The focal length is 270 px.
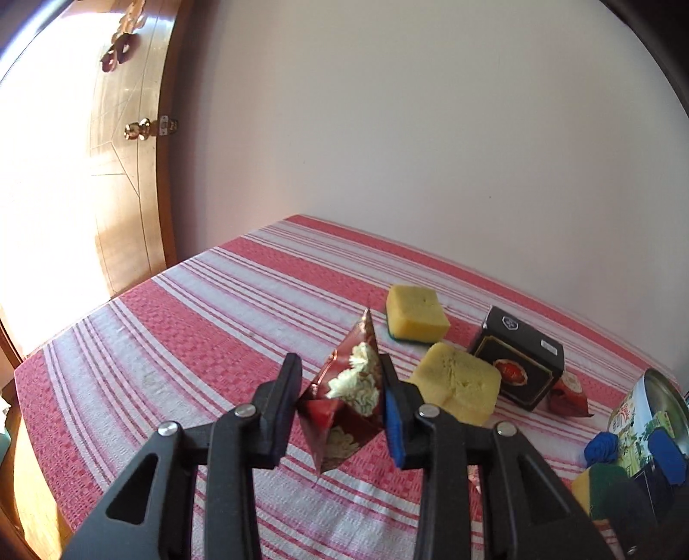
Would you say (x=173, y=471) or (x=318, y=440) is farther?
(x=318, y=440)

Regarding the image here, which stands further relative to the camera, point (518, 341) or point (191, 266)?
point (191, 266)

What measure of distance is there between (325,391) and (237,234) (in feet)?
2.140

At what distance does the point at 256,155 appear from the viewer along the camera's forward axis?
52.2cm

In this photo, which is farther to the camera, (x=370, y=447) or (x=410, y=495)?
(x=370, y=447)

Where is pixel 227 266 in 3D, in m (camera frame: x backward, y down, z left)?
(-0.320, -0.038, 0.142)

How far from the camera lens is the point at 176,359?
0.184 metres

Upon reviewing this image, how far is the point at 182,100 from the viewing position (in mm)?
518

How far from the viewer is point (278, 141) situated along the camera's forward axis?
487 mm

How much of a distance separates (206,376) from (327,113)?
486mm

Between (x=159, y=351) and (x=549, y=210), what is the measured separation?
57.3cm

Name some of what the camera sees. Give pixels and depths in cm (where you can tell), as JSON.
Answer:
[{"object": "striped tablecloth", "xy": [194, 328], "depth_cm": 21.8}, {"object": "wooden door", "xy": [125, 172]}, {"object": "dark red snack packet", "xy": [345, 401], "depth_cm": 8.8}]

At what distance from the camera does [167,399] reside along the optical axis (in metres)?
0.151

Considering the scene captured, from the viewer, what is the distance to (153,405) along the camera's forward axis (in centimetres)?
14.3

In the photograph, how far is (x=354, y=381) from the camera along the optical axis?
91 mm

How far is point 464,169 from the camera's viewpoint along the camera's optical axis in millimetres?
371

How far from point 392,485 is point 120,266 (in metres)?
1.118

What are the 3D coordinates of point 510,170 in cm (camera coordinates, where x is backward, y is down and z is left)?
(-33.4, -20.9, -28.9)
